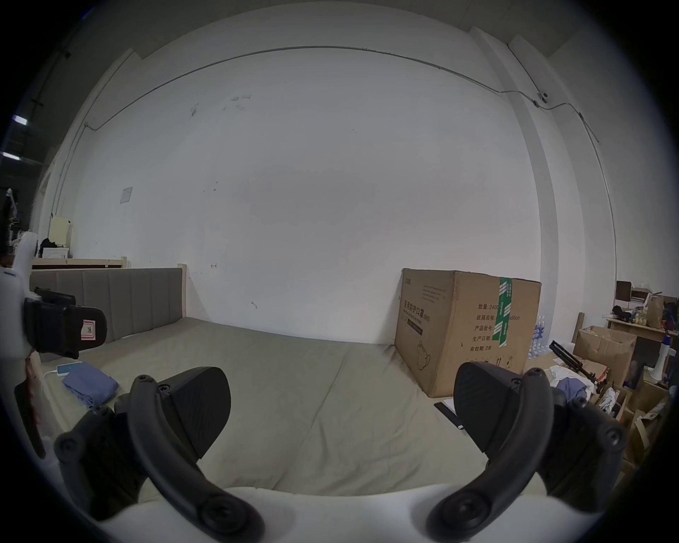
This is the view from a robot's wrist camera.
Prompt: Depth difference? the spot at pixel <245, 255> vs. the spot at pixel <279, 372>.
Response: About 1.5 ft.

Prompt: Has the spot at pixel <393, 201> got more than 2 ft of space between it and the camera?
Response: Yes.

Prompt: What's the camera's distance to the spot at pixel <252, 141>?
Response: Its depth is about 3.9 ft.

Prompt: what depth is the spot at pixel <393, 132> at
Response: I'd estimate 4.0 ft.

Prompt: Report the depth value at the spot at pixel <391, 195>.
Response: I'd estimate 4.0 ft.

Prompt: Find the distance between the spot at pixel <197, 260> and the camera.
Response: Approximately 4.0 ft.

